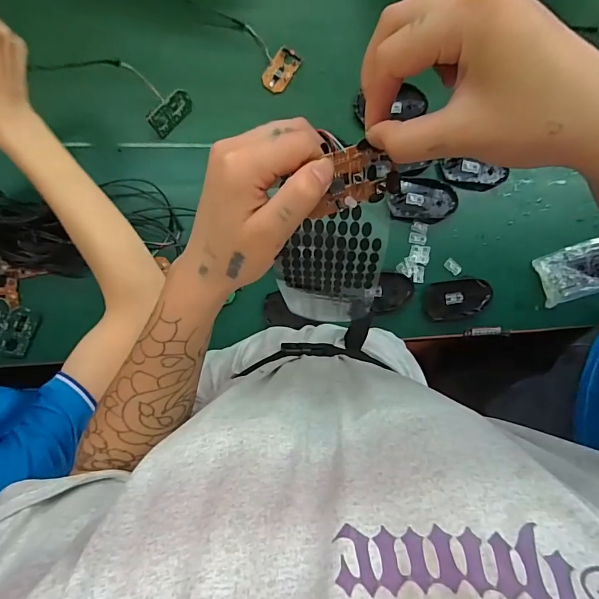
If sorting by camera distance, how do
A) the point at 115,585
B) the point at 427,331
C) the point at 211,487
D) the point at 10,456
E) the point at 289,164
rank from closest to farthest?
the point at 115,585 → the point at 211,487 → the point at 289,164 → the point at 10,456 → the point at 427,331

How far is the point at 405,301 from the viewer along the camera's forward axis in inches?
25.89

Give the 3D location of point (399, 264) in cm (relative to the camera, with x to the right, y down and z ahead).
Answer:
(15.9, -5.5, 65.1)

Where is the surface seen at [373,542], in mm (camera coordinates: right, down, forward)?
(33, 106, 176)

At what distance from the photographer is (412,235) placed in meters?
0.657

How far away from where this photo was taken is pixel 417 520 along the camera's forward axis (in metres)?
0.185

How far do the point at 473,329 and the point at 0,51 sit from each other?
68.9cm

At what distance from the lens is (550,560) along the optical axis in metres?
0.166

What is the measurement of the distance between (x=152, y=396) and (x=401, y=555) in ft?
0.675

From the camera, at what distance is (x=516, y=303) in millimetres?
690

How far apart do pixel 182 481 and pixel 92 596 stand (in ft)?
0.189

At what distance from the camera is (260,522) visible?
0.192m

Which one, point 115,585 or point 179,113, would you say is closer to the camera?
point 115,585

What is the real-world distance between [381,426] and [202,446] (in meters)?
0.103

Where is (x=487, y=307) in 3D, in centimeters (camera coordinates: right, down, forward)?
(31.1, 1.5, 67.6)

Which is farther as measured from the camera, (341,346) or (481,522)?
(341,346)

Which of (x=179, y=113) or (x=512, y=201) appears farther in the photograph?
(x=512, y=201)

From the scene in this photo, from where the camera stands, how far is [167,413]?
0.319 m

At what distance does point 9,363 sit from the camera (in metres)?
0.586

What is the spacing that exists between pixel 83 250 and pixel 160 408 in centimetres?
20.7

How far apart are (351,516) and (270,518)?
0.129 ft

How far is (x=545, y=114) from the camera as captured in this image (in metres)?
0.179

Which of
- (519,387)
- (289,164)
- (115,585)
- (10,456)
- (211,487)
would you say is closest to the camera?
(115,585)
